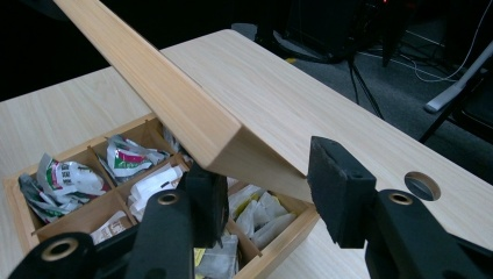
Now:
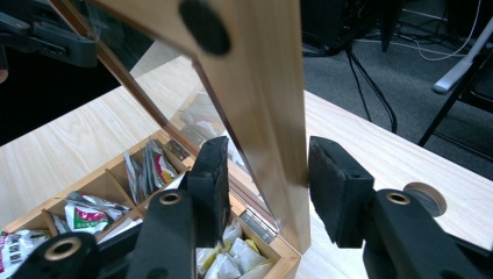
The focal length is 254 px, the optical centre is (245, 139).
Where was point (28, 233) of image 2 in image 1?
[75, 164]
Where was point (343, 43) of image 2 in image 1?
[347, 53]
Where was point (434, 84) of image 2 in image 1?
[426, 103]
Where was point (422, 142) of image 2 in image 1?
hidden
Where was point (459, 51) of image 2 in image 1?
[452, 77]
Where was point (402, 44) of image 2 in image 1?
[401, 63]
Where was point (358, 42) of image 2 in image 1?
[361, 55]
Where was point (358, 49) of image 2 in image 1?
[360, 61]
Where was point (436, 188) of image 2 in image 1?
[433, 179]
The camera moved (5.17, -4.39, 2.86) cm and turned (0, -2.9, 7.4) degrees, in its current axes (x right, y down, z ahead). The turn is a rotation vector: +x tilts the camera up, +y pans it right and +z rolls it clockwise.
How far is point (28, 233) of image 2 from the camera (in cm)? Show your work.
In image 1: (75, 164)
Lens distortion: small
Corrected for the turn = (75, 164) rotated by (0, 2.9, -7.4) degrees = (97, 183)
Shift in x = 97 - 28 = 69 px
Pixels from centre = 97 - 245 = -148 px
Depth = (focal length · move right - pixels from centre · move ahead) / shift = (254 · 5.17 - (-148) · 2.86) / 69 = (1313.18 - (-423.28)) / 69 = 1736.46 / 69 = 25.2 cm
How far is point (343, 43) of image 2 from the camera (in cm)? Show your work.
In image 1: (347, 53)
Lens distortion: small
Corrected for the turn = (347, 53) rotated by (0, 2.9, -7.4) degrees = (350, 38)
Shift in x = 350 - 343 = 7 px, too small to triangulate
Depth ≈ 162.8 cm
